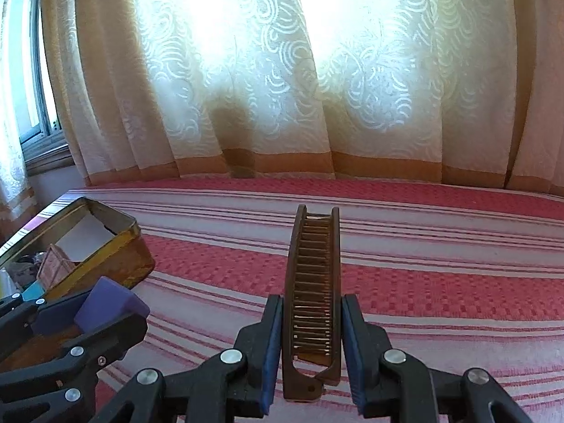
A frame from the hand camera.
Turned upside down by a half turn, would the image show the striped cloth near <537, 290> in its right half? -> No
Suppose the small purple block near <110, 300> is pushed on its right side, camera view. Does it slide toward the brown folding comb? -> No
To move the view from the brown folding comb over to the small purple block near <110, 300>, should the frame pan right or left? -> Left
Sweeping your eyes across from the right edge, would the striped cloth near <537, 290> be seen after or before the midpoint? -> Before
